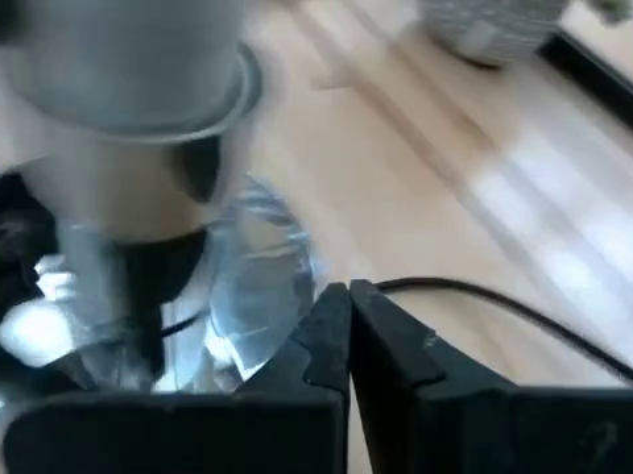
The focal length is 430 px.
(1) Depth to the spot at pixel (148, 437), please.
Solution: 3.5 cm
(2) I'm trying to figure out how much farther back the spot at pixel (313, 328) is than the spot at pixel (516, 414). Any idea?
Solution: 4.3 cm
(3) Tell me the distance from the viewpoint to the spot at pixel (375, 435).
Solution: 8.2 cm
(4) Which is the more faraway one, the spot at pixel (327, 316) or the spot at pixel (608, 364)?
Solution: the spot at pixel (608, 364)
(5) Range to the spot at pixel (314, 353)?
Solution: 7.0 cm
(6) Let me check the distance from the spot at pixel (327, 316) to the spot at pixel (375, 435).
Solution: 2.4 cm
